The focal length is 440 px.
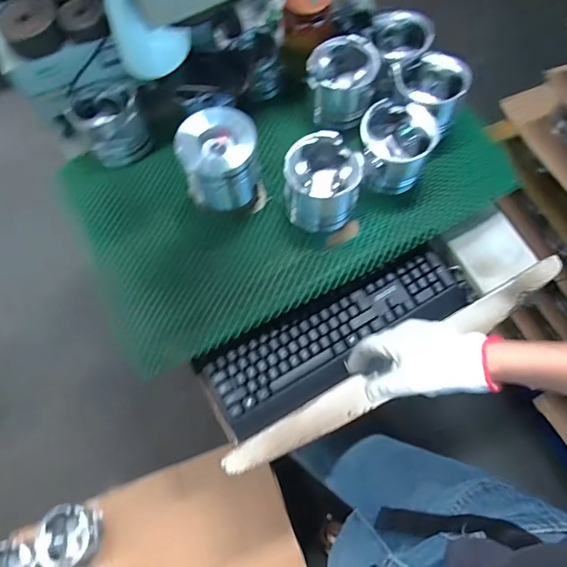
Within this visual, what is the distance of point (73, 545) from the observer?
0.94m

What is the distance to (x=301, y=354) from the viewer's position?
702mm

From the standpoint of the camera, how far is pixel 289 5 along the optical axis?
71.8cm

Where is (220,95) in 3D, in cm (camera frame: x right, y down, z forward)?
(-10.7, -32.1, 75.1)

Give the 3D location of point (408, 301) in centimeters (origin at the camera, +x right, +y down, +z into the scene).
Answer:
(21.0, 2.9, 73.3)

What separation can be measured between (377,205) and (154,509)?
87.1 cm

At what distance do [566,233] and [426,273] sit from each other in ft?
1.49

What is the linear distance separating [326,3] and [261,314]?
0.51 metres

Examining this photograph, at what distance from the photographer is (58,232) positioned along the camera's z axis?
1.47 m

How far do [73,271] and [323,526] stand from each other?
42.50 inches

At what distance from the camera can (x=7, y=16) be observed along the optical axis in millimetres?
647

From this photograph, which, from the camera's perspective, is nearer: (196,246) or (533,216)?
(196,246)

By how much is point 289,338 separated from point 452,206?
34.0 centimetres

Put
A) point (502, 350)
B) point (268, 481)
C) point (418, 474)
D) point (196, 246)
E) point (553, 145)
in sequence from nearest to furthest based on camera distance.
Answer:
point (502, 350)
point (418, 474)
point (196, 246)
point (553, 145)
point (268, 481)

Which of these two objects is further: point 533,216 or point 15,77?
point 533,216

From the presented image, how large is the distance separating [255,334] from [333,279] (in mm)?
165

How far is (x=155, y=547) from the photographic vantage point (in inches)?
39.82

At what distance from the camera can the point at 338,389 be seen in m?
0.69

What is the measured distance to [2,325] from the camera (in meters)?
1.47

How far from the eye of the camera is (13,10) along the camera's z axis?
2.129 feet

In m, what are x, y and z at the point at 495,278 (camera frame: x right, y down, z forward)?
(0.358, -0.008, 0.740)

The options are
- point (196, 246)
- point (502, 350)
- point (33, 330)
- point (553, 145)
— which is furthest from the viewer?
point (33, 330)

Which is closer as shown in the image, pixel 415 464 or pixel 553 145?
pixel 415 464
